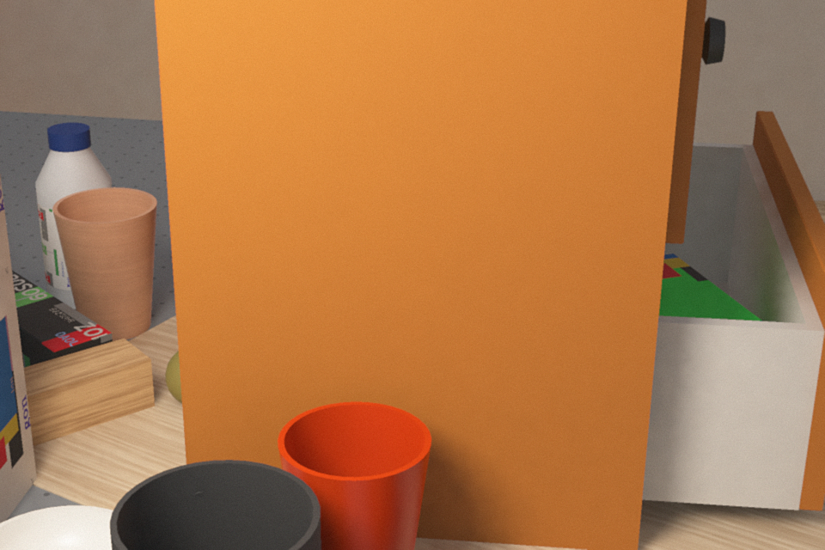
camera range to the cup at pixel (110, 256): 92 cm
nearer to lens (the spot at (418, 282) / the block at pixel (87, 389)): The spot at (418, 282)
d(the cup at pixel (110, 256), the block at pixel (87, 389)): 12 cm
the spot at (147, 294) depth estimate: 96 cm
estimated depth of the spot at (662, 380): 72 cm
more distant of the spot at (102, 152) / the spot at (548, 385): The spot at (102, 152)
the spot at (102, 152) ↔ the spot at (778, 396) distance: 82 cm
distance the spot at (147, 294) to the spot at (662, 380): 40 cm
